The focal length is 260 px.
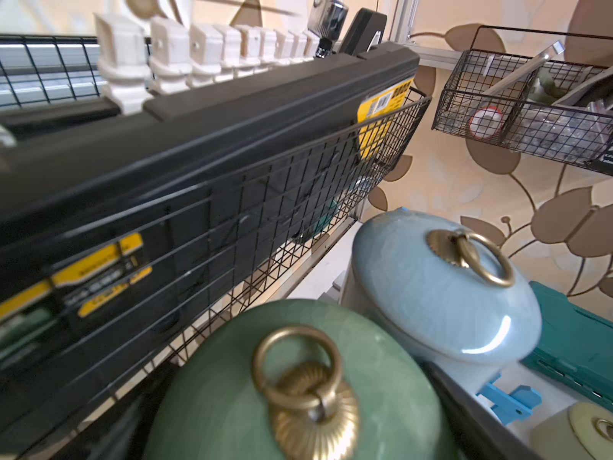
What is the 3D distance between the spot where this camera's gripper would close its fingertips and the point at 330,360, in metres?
0.034

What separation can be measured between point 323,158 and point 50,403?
0.122m

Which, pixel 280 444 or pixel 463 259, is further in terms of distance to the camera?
pixel 463 259

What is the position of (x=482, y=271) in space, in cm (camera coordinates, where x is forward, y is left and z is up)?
(10.1, -6.8, -1.5)

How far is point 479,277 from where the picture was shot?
10.3 centimetres

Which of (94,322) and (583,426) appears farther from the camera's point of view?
(583,426)

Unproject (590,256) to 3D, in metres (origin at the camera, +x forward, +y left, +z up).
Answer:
(0.572, -0.613, -0.053)

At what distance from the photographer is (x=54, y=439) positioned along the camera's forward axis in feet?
0.246

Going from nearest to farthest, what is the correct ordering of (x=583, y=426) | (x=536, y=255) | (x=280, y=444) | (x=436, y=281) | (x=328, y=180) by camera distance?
(x=280, y=444) < (x=436, y=281) < (x=328, y=180) < (x=583, y=426) < (x=536, y=255)

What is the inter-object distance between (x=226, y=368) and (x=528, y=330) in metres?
0.109

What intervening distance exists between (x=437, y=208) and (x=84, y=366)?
0.768 m

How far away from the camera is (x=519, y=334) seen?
0.097 m

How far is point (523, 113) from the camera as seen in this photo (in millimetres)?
404

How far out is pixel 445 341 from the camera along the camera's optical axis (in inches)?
3.60

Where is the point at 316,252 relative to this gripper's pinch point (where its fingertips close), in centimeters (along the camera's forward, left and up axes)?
(55.8, -2.7, -0.2)

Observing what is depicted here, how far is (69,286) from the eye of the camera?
53 mm

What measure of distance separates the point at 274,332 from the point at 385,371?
0.033 m

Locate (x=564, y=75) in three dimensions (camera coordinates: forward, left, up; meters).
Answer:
(0.438, -0.430, 0.242)

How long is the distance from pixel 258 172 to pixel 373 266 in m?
0.059

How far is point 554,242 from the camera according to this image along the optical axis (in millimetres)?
597

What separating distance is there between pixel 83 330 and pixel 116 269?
0.056 feet

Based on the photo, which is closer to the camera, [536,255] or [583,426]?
[583,426]

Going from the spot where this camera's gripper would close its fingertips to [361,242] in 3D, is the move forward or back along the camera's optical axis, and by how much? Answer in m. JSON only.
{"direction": "forward", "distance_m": 0.026}

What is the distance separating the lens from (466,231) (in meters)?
0.115

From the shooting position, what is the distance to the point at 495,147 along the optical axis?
0.579 metres

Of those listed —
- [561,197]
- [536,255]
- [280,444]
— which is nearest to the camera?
[280,444]

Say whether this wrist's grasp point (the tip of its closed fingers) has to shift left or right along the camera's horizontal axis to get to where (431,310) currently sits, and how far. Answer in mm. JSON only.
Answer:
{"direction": "right", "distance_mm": 48}
